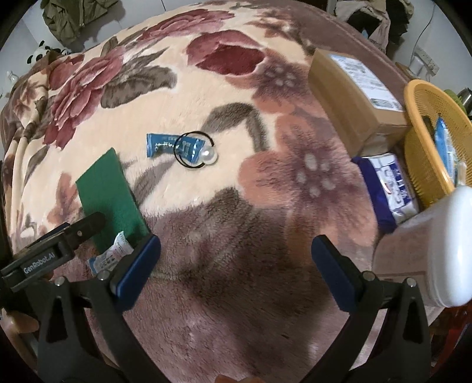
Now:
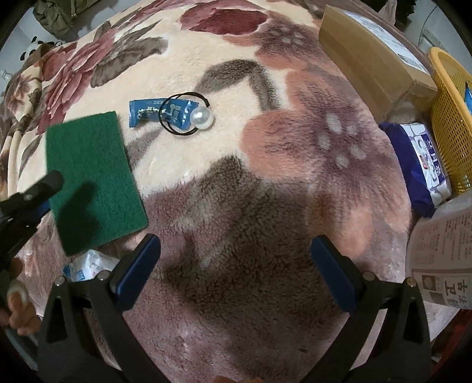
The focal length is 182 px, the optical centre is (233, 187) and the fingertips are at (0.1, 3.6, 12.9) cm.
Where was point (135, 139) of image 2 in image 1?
[151, 167]
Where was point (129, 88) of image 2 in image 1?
[142, 118]
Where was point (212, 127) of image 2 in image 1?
[216, 163]
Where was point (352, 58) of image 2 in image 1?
[333, 100]
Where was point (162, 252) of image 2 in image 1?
[174, 259]
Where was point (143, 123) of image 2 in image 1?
[159, 154]
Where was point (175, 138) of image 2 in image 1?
[185, 169]
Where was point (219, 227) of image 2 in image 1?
[220, 240]
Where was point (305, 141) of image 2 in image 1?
[286, 177]
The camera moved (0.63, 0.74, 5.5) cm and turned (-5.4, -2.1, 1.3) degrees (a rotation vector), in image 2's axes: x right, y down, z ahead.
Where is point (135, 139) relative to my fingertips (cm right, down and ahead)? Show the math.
Match in image 1: (151, 167)
Lens distortion: too large to triangulate
Depth ≈ 18.2 cm
Right of the camera ≈ -11.3 cm
Down from the camera ≈ -5.6 cm
From the fingertips = (right, down, depth) − fingertips = (-11.3, -5.6, 18.2) − (0.1, 3.6, 12.9) = (-11.4, -9.2, 5.3) cm
Would closing now pinch that exact spot? no
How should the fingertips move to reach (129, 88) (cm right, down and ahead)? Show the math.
Match in image 1: (142, 118)
Lens distortion: too large to triangulate
Depth ≈ 21.2 cm
Right of the camera ≈ -15.9 cm
Down from the camera ≈ -15.1 cm
From the fingertips = (right, down, depth) − fingertips = (-15.9, -15.1, 21.2) − (0.1, 3.6, 12.9) = (-16.0, -18.7, 8.3) cm
Would closing now pinch that exact spot? no
